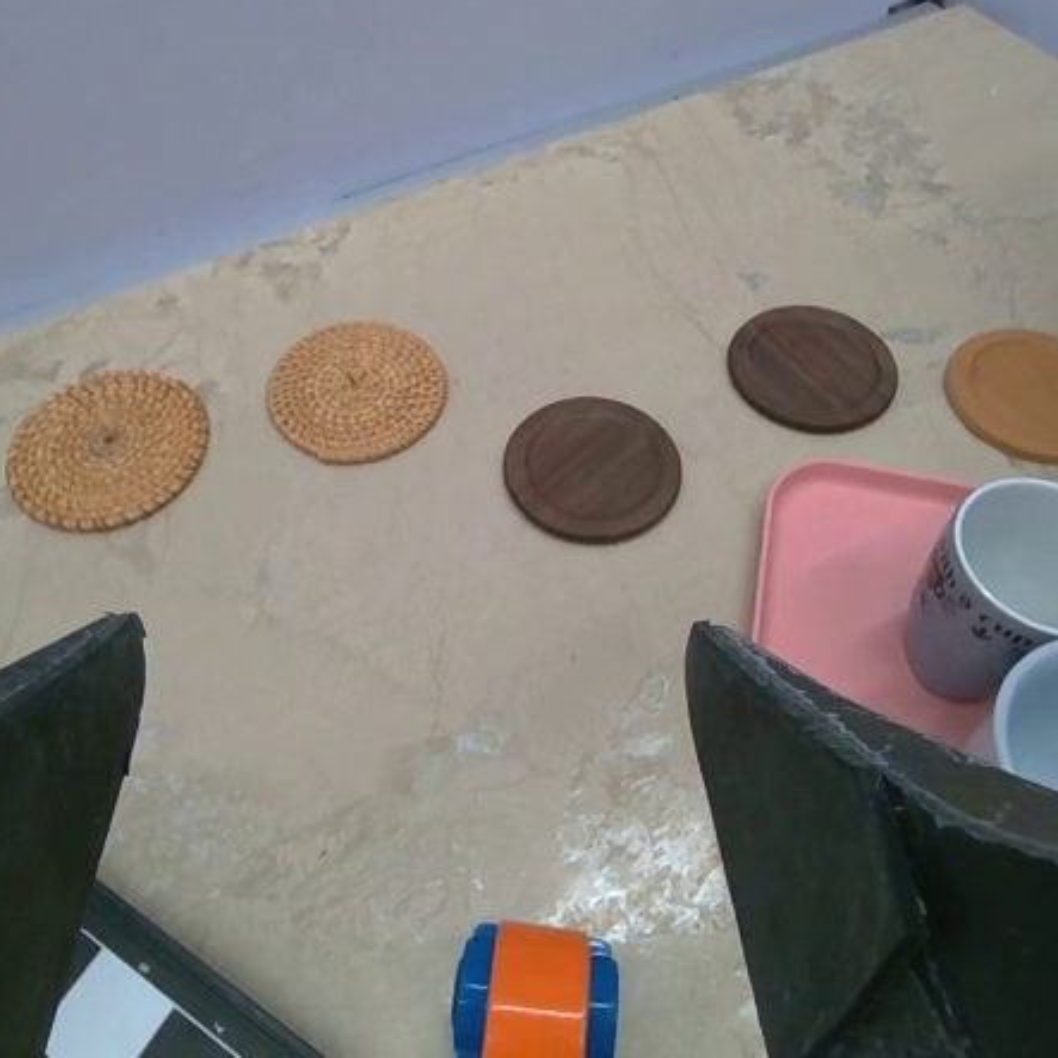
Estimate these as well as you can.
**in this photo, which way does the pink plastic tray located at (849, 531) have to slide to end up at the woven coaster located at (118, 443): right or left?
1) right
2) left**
2) left

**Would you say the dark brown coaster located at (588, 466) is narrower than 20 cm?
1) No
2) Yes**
2) Yes

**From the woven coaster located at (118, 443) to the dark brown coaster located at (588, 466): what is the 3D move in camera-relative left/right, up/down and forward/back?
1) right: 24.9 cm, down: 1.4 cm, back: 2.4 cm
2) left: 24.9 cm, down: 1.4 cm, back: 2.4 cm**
1) right: 24.9 cm, down: 1.4 cm, back: 2.4 cm

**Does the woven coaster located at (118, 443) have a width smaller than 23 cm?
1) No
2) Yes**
2) Yes

